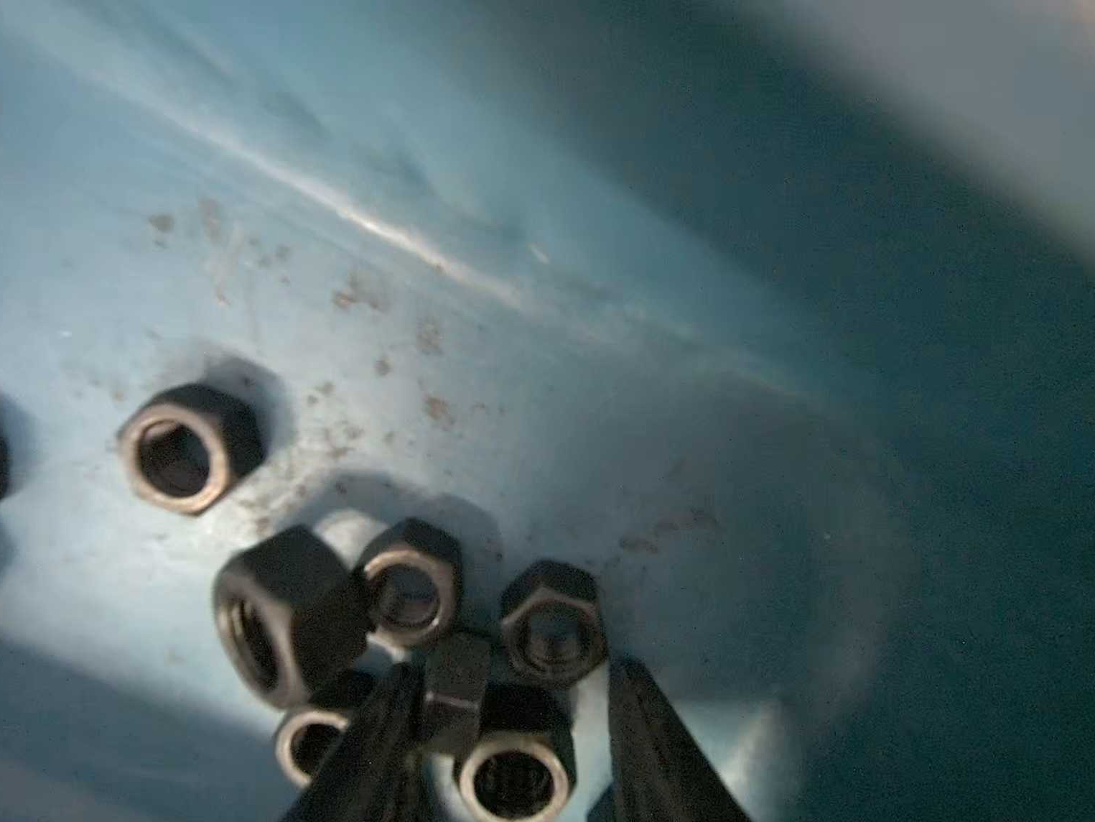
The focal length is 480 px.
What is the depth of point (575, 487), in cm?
8.5
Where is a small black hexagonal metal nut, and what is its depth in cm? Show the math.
Pixel: (290, 608)
Endpoints: (235, 555), (338, 674)
Span in the image = sqrt((338 - 235)^2 + (674 - 555)^2) = 157 px
Physical span: about 2.4 cm
Depth = focal length * physical span / span in the image = 480 * 2.4 / 157 = 7.3 cm
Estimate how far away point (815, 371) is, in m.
0.079
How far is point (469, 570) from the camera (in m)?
0.088
